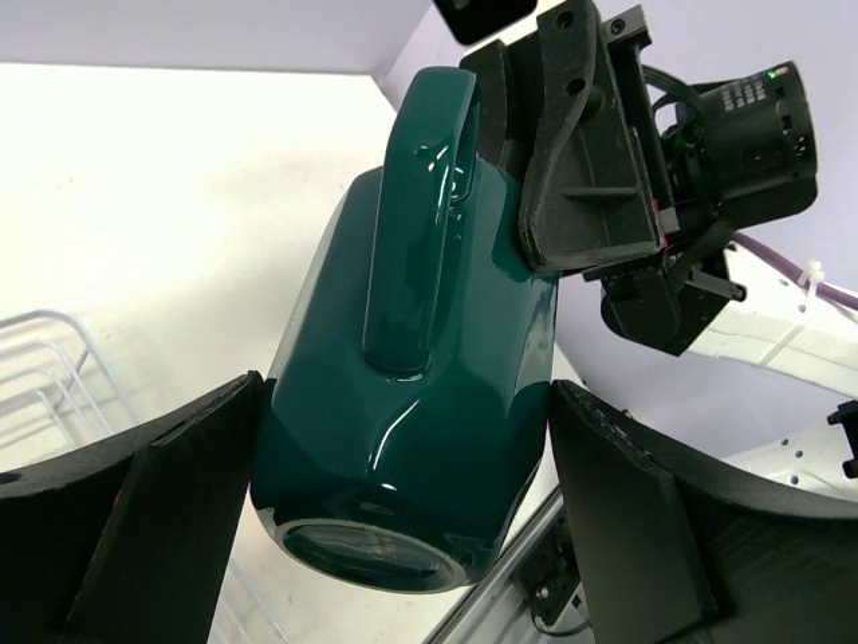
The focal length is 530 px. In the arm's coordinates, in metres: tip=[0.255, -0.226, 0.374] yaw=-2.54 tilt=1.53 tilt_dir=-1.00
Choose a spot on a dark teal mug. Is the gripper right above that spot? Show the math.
Dark teal mug: pixel (400, 443)
Going straight down, the gripper lands at: (406, 387)
Error right in the image ≈ -0.015 m
Error up in the image ≈ -0.030 m
Image right, in the arm's axes = (cos(yaw), sin(yaw)) = (cos(-2.54), sin(-2.54)) = (-0.824, -0.566)
Image up, in the arm's axes = (-sin(yaw), cos(yaw)) = (0.566, -0.824)
Move = error right × image right + error up × image up = -0.015 × (-0.824, -0.566) + (-0.030) × (0.566, -0.824) = (-0.005, 0.033) m
Target = tip + move = (0.255, -0.226) + (-0.005, 0.033) = (0.250, -0.193) m
Length of the move = √((-0.005)² + 0.033²) = 0.033 m
Lined up (within 0.02 m)? 0.033 ≥ 0.02, so no
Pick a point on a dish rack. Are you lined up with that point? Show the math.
Dish rack: pixel (63, 401)
Going straight down, the gripper lands at: (406, 387)
Error right in the image ≈ -0.105 m
Error up in the image ≈ 0.122 m (measured parallel to the ground, though from here the point appears below the landing spot)
Image right, in the arm's axes = (cos(yaw), sin(yaw)) = (cos(-2.54), sin(-2.54)) = (-0.824, -0.566)
Image up, in the arm's axes = (-sin(yaw), cos(yaw)) = (0.566, -0.824)
Move = error right × image right + error up × image up = -0.105 × (-0.824, -0.566) + 0.122 × (0.566, -0.824) = (0.156, -0.041) m
Target = tip + move = (0.255, -0.226) + (0.156, -0.041) = (0.411, -0.267) m
Length of the move = √(0.156² + (-0.041)²) = 0.161 m
Lined up (within 0.02 m)? 0.161 ≥ 0.02, so no
